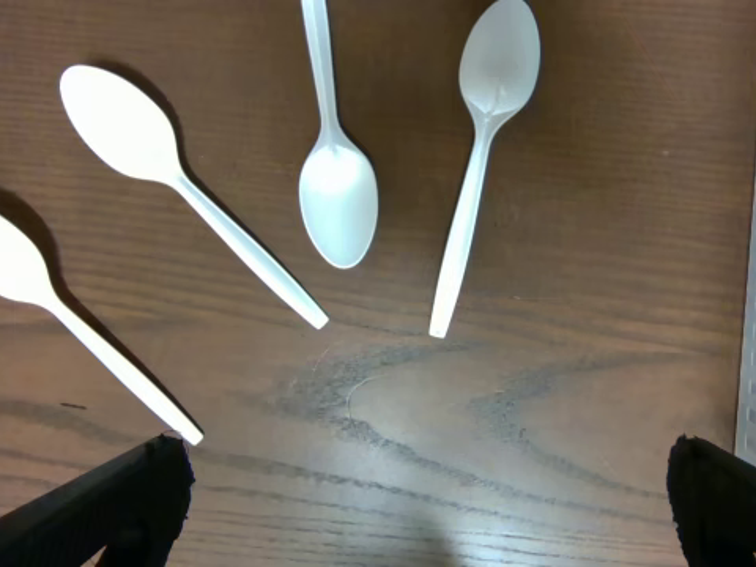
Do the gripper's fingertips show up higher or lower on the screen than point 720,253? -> The gripper's fingertips are lower in the picture.
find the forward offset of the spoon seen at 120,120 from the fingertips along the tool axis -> The spoon seen at 120,120: 18.3 cm.
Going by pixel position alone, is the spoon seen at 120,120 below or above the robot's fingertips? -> The spoon seen at 120,120 appears above the robot's fingertips in the shot.
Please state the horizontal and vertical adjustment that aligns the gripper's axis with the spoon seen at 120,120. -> Move the gripper 14.6 cm to the left and 3.5 cm up.
